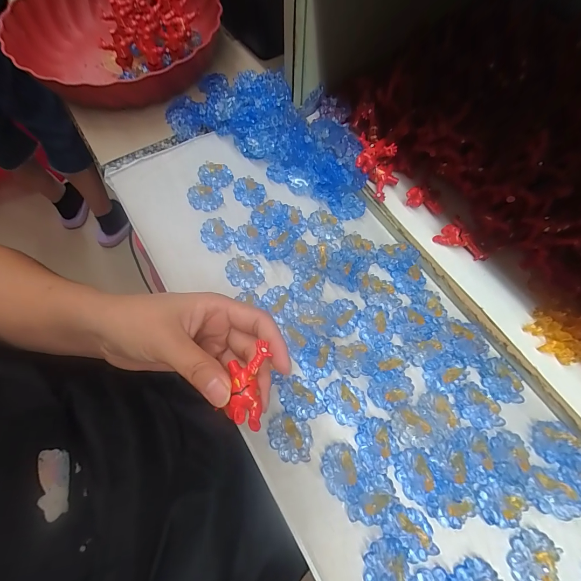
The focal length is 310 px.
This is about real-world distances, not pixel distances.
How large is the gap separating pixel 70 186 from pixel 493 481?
131.2 cm

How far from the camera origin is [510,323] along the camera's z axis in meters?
0.264

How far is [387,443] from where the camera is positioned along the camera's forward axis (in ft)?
0.758

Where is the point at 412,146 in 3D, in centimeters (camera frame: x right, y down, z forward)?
(12.1, -14.3, 30.6)

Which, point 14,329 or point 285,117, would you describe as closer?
point 14,329

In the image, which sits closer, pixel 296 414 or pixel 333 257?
pixel 296 414

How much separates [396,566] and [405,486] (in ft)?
0.154

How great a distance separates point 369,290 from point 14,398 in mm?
280

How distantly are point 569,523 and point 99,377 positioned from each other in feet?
1.292

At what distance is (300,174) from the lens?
0.327m

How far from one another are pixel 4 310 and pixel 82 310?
80 millimetres

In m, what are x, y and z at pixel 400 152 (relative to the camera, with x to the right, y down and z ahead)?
(0.111, -0.140, 0.312)

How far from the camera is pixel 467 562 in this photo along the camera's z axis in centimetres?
21.3

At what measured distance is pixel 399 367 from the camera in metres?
0.256

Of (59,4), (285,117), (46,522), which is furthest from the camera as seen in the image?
(59,4)

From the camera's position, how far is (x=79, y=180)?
905 millimetres

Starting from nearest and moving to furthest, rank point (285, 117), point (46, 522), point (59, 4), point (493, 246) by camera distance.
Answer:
point (46, 522) < point (493, 246) < point (285, 117) < point (59, 4)

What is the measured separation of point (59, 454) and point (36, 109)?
0.795 meters

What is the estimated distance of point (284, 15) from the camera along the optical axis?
0.272 m

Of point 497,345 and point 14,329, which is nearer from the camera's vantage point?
point 14,329

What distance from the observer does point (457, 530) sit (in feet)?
0.720

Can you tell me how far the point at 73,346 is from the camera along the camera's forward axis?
0.718 ft

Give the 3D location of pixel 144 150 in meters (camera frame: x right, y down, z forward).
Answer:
(-0.162, -0.156, 0.342)
